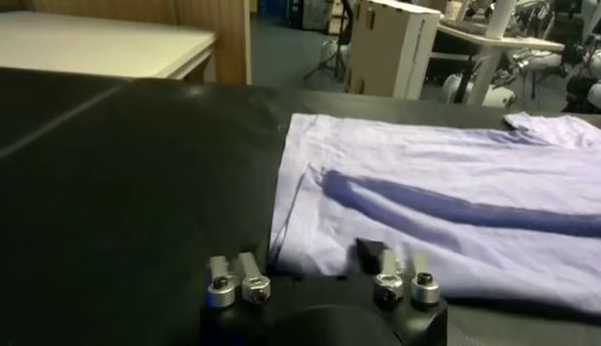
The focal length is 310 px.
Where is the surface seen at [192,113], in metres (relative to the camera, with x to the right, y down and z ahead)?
(-0.155, -0.085, 0.438)

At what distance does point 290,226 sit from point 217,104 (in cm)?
29.1

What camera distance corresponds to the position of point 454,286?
0.694 feet

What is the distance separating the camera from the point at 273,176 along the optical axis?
1.065ft

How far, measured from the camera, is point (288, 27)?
5.857 metres

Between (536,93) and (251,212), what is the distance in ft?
13.701

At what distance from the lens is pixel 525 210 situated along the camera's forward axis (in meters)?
0.280

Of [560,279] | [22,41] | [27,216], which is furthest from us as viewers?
[22,41]

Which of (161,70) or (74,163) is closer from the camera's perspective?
(74,163)

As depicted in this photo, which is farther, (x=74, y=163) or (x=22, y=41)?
(x=22, y=41)

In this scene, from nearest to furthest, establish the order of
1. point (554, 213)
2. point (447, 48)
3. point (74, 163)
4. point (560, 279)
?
point (560, 279)
point (554, 213)
point (74, 163)
point (447, 48)

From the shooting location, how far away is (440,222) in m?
0.269

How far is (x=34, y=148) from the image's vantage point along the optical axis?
13.15 inches

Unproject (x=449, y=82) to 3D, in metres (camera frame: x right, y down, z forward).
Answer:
(1.379, -0.844, 2.846)

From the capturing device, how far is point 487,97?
2.586 meters

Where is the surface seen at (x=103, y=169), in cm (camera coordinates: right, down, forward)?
(-20.0, -0.4, 31.1)

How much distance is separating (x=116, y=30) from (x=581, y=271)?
1138 millimetres

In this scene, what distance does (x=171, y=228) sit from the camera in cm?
25.0

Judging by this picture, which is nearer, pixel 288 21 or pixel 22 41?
pixel 22 41

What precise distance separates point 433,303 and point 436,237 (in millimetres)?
120

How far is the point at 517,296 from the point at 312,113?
0.340 metres

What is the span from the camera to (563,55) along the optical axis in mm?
1352

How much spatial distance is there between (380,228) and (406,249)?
0.027 m
